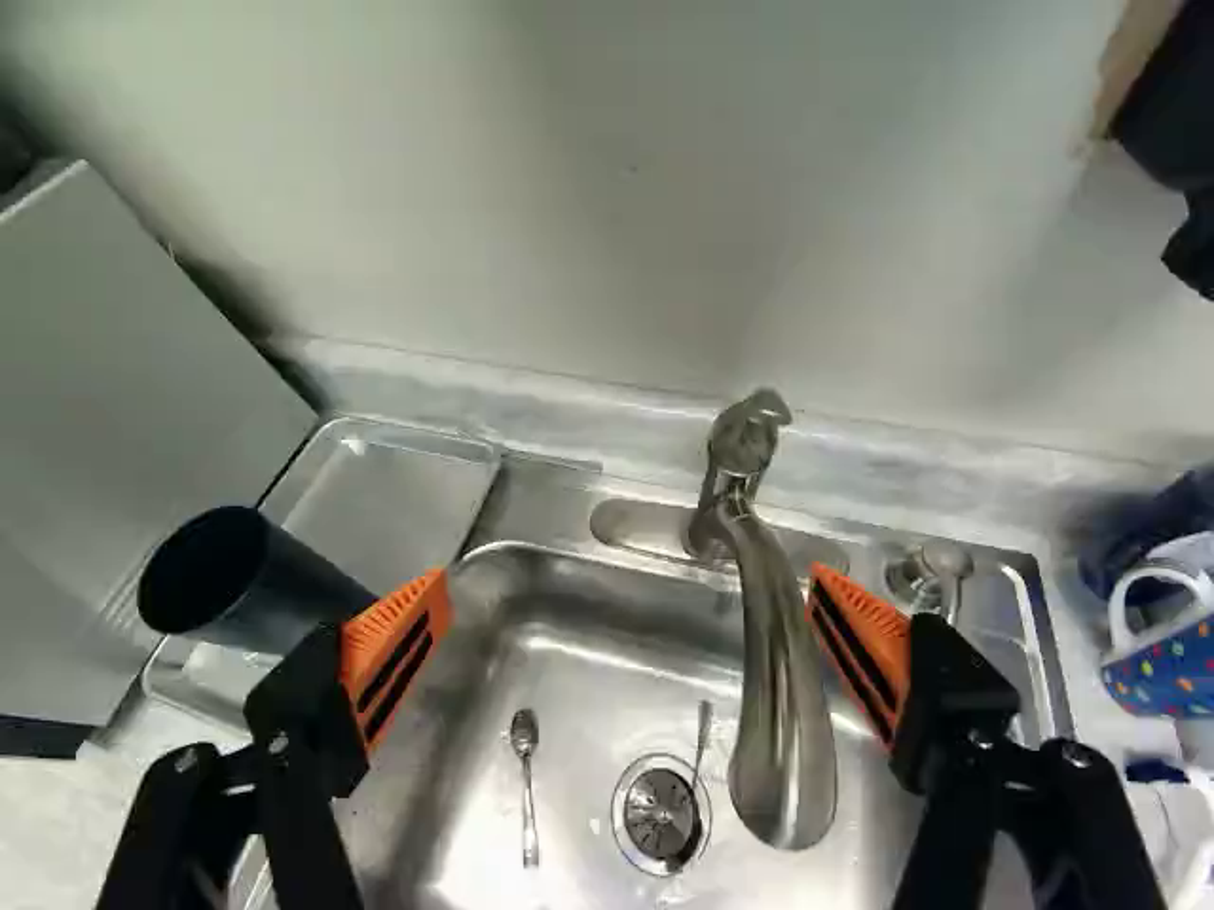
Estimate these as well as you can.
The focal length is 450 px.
Q: In this picture, how far from the camera is the dark tumbler (cm)? Don't use digits.
A: Thirty centimetres
Q: How far should the jaws open to grab the drain seen at (659, 819) (cm)? Don't use digits.
A: Eleven centimetres
Q: Estimate the camera's range to the faucet. In cm, please. Don't use digits.
A: Twenty centimetres
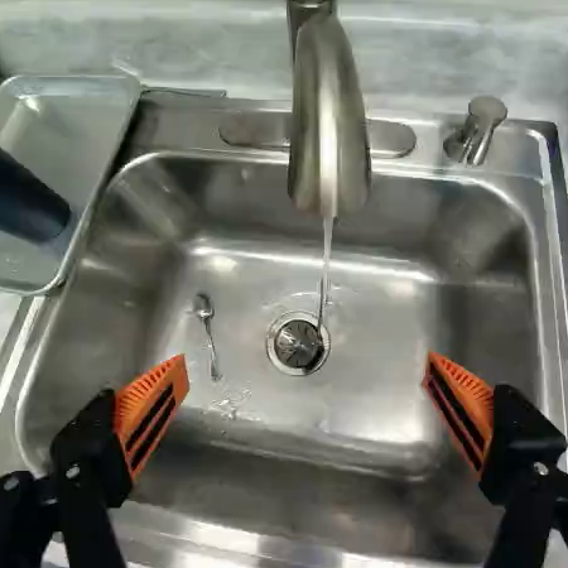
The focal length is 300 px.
Q: In this picture, how far from the camera is the faucet seen at (330, 158) (cm)? Don't use digits.
A: Sixteen centimetres
Q: Estimate the camera's range to the small spoon. In cm, please. Don't use digits.
A: Fifty-six centimetres
